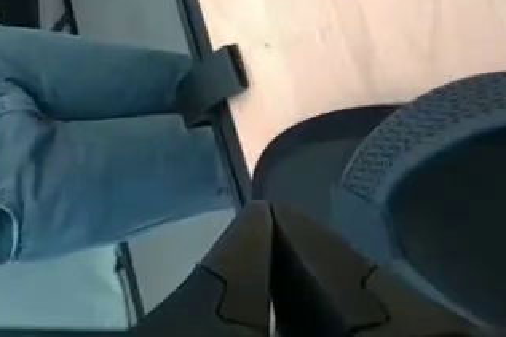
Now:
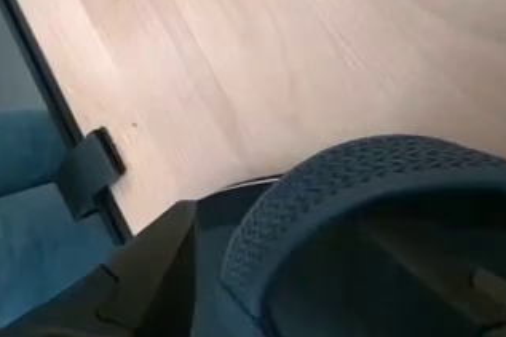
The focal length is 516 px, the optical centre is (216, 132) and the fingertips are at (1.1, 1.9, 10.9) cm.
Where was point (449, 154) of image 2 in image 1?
out of view
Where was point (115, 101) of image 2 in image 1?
[252, 22]
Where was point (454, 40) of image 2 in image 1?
out of view
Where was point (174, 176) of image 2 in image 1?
[297, 95]
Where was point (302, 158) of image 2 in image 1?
[430, 87]
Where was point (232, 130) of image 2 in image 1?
[364, 57]
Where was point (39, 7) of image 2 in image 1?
out of view
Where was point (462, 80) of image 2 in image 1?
out of view
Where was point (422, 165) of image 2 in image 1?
out of view
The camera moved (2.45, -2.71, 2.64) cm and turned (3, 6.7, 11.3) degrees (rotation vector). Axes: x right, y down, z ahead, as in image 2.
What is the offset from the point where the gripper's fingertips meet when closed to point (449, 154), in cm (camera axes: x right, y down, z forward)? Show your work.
In image 1: out of view, so can't triangulate
Estimated depth ≈ 10.7 cm
Right of the camera = (x - centre x) * depth / focal length = (449 - 216) * 10.7 / 516 = 4.8 cm
Down from the camera = (y - centre y) * depth / focal length = (154 - 132) * 10.7 / 516 = 0.5 cm
Offset = (right, down, depth) - fingertips = (4.8, 0.5, 10.7) - (1.1, 1.9, 10.9) = (3.7, -1.4, -0.2) cm
Between the fingers? maybe
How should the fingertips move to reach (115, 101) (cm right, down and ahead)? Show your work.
In image 1: (252, 22)
Lens distortion: small
With the camera's turn undone = (252, 22) rotated by (-3, -6.7, -11.3) degrees = (172, 51)
Shift in x = 172 - 115 = 57 px
Pixels from centre = 172 - 216 = -44 px
Depth = (focal length * move right - pixels from centre * move ahead) / shift = (516 * 2.45 - (-44) * 2.64) / 57 = (1264.2 - (-116.16)) / 57 = 1380.36 / 57 = 24.2 cm
Right of the camera = (x - centre x) * depth / focal length = (115 - 216) * 24.2 / 516 = -4.7 cm
Down from the camera = (y - centre y) * depth / focal length = (101 - 132) * 24.2 / 516 = -1.5 cm
Offset = (right, down, depth) - fingertips = (-4.7, -1.5, 24.2) - (1.1, 1.9, 10.9) = (-5.8, -3.4, 13.3) cm
Between the fingers? no
